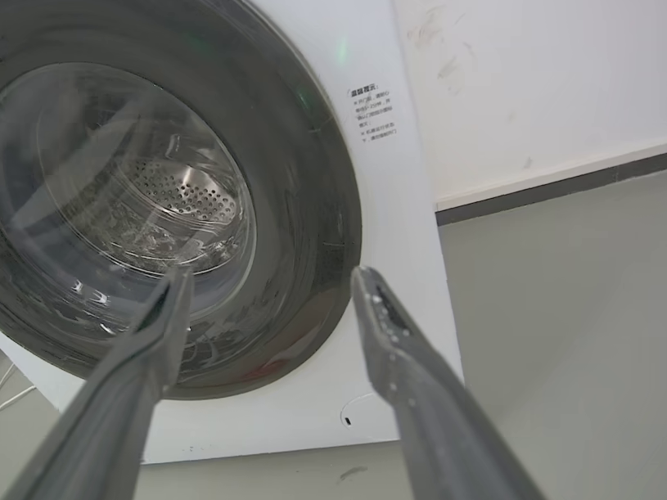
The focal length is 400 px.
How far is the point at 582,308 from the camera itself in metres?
0.767

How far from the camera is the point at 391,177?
0.384m

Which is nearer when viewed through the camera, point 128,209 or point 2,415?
point 128,209

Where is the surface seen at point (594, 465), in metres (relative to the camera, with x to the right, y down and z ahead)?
(0.327, 0.272, 0.551)

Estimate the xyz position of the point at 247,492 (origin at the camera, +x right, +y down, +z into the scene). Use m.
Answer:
(-0.137, 0.389, 0.624)

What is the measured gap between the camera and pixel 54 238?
451 mm

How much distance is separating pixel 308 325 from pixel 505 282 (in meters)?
0.588

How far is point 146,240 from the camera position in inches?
19.73

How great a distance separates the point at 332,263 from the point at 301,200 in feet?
0.212

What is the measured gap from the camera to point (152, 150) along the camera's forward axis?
42.8cm

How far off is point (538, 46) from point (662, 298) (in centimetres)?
51.9

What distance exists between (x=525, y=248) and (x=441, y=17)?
507mm

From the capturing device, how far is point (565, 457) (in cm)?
56.6

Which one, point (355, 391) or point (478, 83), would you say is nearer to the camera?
point (355, 391)

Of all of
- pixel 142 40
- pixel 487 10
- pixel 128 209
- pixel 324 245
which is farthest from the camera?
pixel 487 10

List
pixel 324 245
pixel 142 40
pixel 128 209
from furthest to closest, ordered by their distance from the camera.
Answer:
pixel 128 209 > pixel 324 245 > pixel 142 40

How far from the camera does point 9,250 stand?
0.412m

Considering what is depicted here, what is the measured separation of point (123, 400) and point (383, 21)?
0.328 m

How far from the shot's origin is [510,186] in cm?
103.5

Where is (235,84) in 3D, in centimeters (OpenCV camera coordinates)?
(-7.3, -12.2, 29.2)

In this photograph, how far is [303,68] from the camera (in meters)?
0.284

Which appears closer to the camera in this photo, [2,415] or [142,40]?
[142,40]

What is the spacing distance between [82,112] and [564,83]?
3.017 ft
